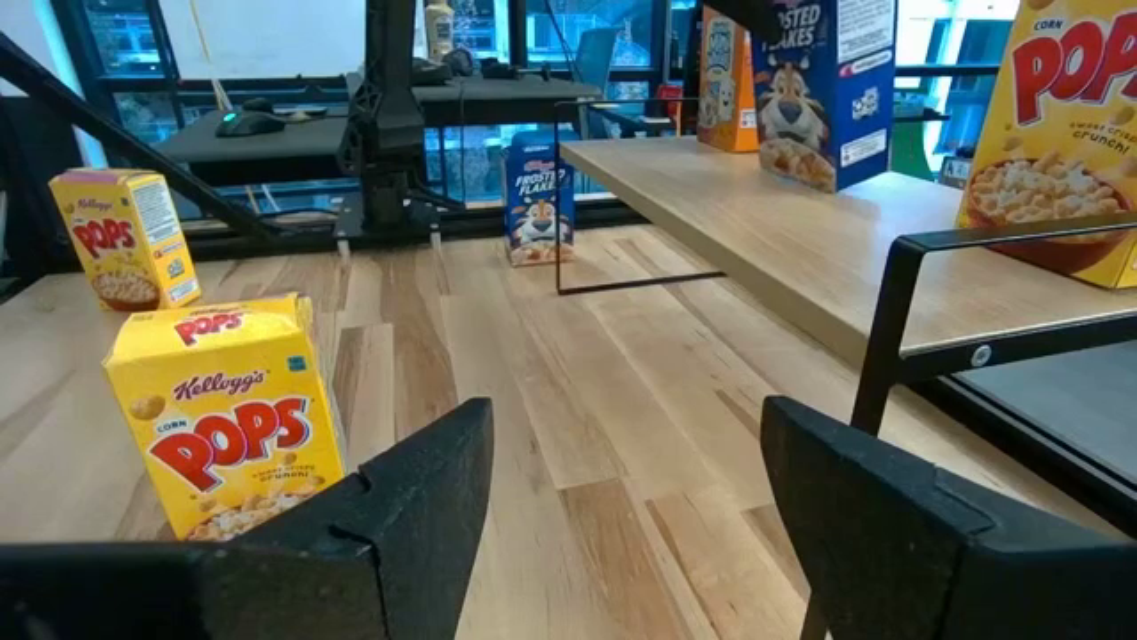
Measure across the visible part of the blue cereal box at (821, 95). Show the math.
True size ≈ 8.6 cm
Opposite edges: (755, 95), (890, 95)
Apparent size = 890 − 755 = 135 px
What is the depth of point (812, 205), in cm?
32.1
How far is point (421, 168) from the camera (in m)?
0.724
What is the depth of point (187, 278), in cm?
55.0
